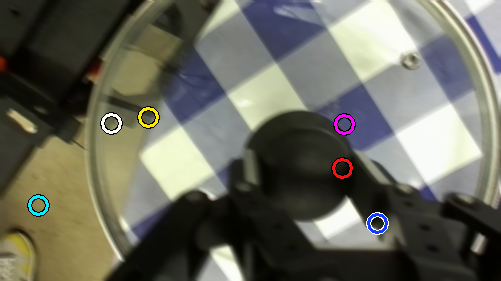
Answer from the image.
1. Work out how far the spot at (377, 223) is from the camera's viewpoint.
approximately 13.9 centimeters
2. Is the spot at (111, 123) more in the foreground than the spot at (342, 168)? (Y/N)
N
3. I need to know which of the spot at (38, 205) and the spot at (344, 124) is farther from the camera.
the spot at (38, 205)
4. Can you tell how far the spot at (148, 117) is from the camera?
approximately 24.2 centimeters
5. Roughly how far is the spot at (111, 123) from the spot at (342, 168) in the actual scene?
approximately 15.4 centimeters
